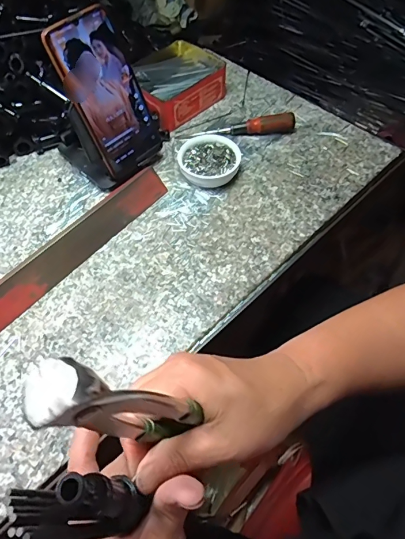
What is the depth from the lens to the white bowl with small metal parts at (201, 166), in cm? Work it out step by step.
Edge pixels: (176, 159), (241, 159)
Actual size across the view: about 7.7 cm
Apparent size = 241 - 176 = 65 px
Focal length: about 400 px
Depth = focal length * actual size / apparent size = 400 * 7.7 / 65 = 47.4 cm
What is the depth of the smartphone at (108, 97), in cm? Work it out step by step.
Edge pixels: (55, 23), (126, 180)
Actual size across the view: about 18.7 cm
Apparent size = sqrt((126 - 55)^2 + (180 - 23)^2) = 172 px
Depth = focal length * actual size / apparent size = 400 * 18.7 / 172 = 43.5 cm
